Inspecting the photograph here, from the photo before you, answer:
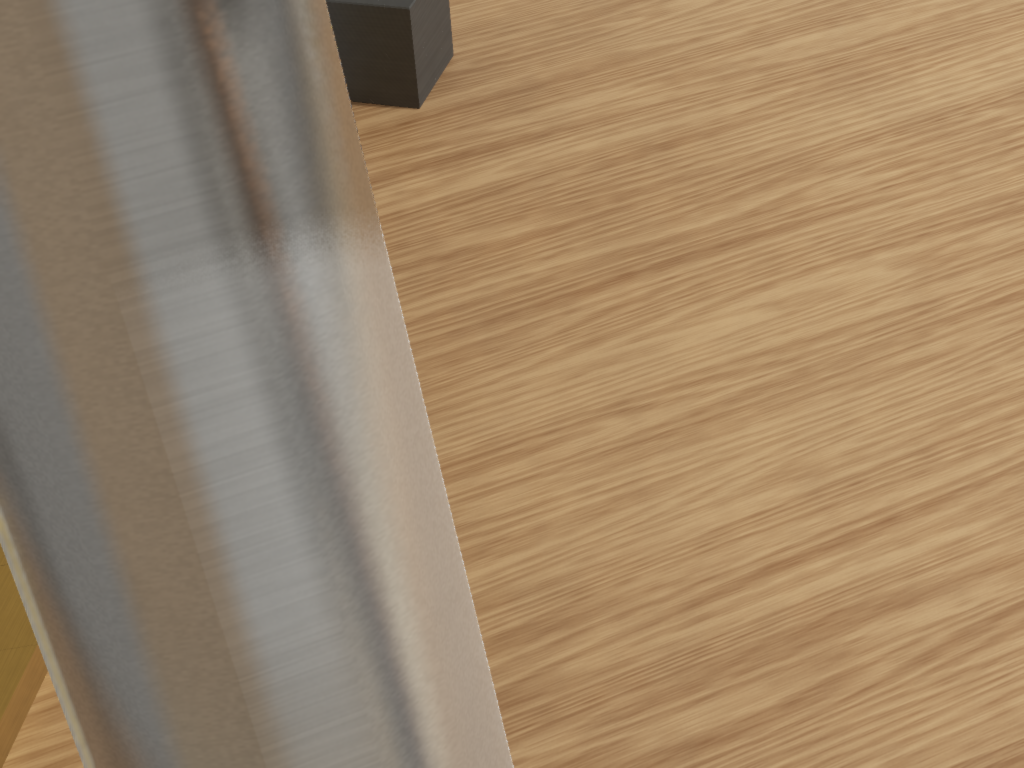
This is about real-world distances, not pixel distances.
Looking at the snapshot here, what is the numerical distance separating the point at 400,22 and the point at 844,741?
1.443 ft

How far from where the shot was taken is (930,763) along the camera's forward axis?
1.555 feet

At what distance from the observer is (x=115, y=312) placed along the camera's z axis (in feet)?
0.596

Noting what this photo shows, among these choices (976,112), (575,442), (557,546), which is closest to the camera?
(557,546)

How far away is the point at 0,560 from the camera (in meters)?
0.541

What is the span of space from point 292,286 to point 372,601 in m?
0.046

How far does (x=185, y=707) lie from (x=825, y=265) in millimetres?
513

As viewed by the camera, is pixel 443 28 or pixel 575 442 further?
pixel 443 28

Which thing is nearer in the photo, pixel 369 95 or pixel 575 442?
pixel 575 442

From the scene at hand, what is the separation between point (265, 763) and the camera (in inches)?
8.11

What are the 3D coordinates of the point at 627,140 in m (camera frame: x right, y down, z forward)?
(0.058, -0.123, 0.760)

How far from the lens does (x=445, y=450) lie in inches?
23.38

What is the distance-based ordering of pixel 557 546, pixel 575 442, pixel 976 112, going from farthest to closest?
pixel 976 112 > pixel 575 442 > pixel 557 546

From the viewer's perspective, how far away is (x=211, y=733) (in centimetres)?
20.5

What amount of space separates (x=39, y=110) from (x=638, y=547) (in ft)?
1.314

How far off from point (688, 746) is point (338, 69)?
13.18 inches

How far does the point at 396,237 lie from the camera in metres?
0.706

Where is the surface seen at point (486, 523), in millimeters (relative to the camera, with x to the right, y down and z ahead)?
(-10, 52, 563)

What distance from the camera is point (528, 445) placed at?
594 millimetres

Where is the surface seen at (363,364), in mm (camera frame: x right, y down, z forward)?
(-20, -3, 201)

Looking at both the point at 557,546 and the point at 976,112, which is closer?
the point at 557,546

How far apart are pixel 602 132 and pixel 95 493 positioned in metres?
0.600

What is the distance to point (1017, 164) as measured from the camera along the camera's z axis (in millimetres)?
726
